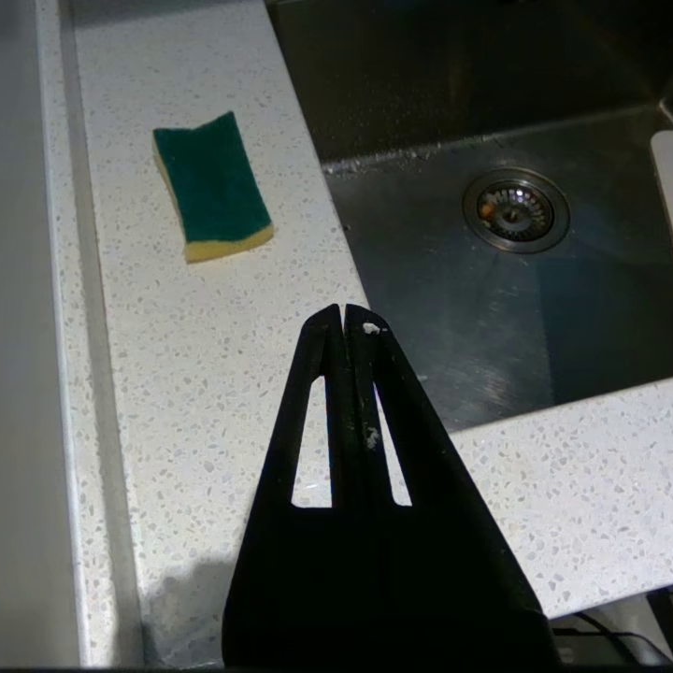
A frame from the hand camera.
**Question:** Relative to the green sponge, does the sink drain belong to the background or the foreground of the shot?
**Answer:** The background.

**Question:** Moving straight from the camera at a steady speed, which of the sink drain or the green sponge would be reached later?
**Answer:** The sink drain.

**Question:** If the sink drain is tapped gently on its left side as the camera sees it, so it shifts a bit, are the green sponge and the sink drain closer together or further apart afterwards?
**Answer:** Further apart.

